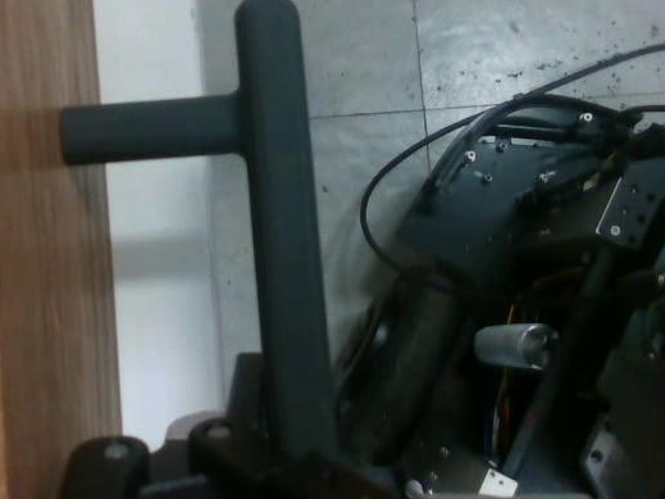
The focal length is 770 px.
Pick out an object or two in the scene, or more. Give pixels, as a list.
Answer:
- dark grey handle (278,221)

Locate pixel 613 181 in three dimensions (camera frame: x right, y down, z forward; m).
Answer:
(0.204, -0.050, 0.573)

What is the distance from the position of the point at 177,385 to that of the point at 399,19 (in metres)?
0.683

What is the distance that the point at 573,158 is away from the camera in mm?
705

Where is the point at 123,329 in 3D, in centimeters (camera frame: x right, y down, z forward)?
(-6.7, 2.5, 24.7)

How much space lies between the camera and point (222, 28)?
820 mm

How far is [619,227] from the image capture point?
557 mm

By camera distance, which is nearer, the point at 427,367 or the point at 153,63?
the point at 153,63

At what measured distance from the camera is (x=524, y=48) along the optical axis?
0.868m

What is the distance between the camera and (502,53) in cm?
86.4

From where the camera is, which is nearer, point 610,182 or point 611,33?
point 610,182

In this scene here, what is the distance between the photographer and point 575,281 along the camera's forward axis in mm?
619

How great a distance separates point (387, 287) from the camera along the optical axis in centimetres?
81.7

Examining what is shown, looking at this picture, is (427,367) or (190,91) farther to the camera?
(427,367)

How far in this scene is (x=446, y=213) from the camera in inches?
27.45

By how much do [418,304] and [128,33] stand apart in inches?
18.19

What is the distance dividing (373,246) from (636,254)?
29.4cm

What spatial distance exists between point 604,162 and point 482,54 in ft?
0.800
